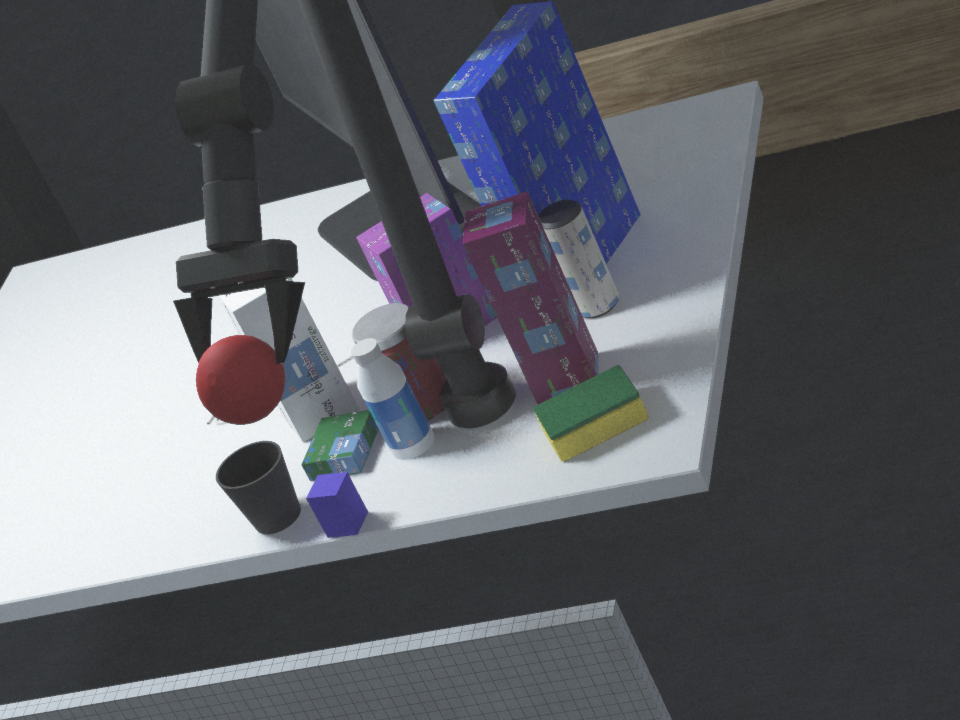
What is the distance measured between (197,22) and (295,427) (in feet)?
9.815

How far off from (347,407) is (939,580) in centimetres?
83.7

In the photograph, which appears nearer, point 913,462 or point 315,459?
point 315,459

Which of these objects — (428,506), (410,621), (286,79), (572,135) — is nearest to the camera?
(428,506)

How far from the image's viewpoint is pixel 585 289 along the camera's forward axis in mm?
2577

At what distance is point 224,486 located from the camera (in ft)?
8.095

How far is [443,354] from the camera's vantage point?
247.8 cm

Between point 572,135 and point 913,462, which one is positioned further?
point 913,462

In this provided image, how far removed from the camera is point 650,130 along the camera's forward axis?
290.3 centimetres

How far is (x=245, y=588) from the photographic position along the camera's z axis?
3516mm

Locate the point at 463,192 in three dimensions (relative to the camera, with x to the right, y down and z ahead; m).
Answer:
(-0.021, -0.215, 2.943)

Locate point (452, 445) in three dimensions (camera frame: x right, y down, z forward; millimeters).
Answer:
(-30, 93, 2508)

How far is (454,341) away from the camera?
8.057 ft

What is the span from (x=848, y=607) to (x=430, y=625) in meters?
0.627

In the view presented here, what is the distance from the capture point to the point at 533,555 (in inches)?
130.27

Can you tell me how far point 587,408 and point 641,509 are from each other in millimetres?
921

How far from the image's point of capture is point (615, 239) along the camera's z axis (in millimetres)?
2700
